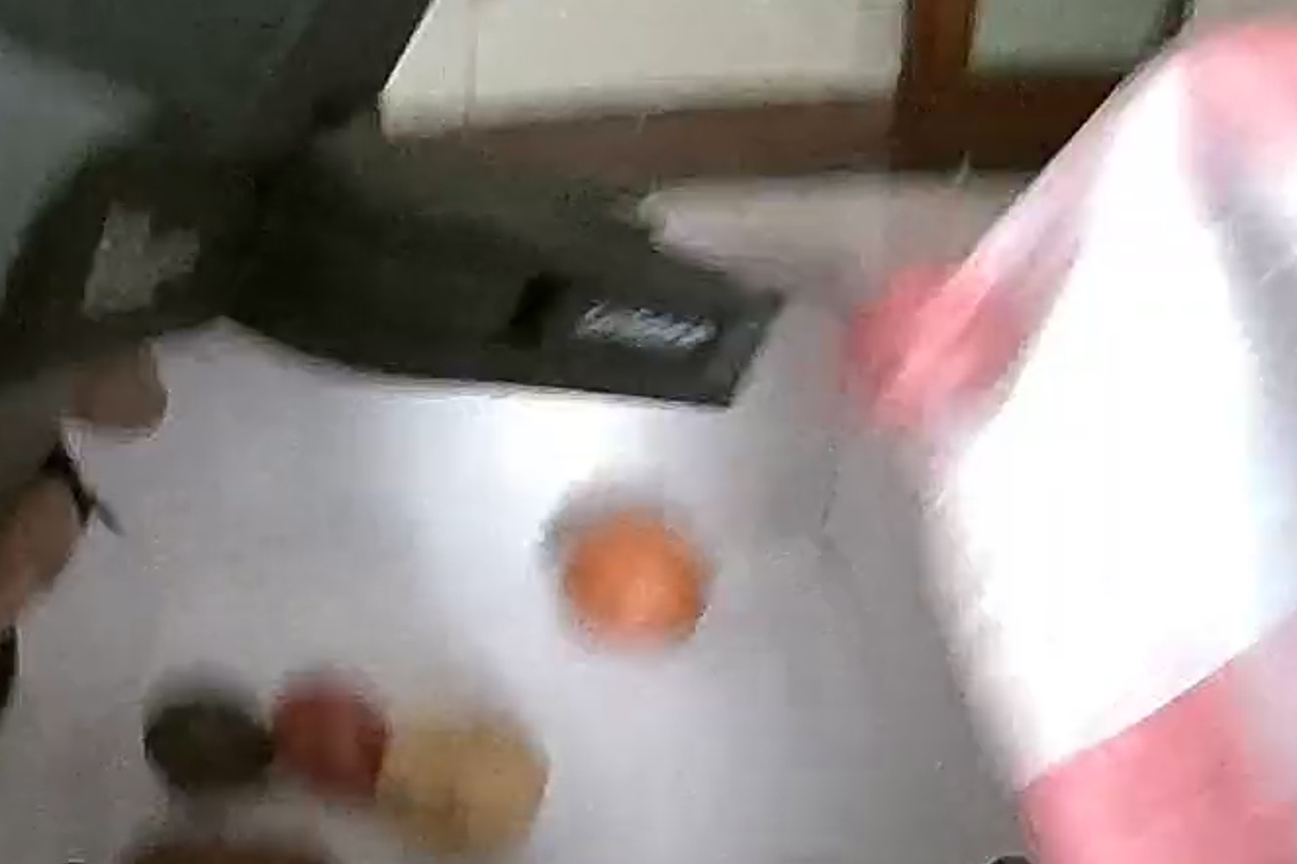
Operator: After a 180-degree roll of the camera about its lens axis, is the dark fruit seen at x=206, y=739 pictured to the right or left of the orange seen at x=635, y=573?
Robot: right
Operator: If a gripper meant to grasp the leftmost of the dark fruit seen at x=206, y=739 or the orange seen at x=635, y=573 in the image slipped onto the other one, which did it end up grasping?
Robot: the orange
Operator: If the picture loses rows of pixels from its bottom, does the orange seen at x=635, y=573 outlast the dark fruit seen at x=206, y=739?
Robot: yes
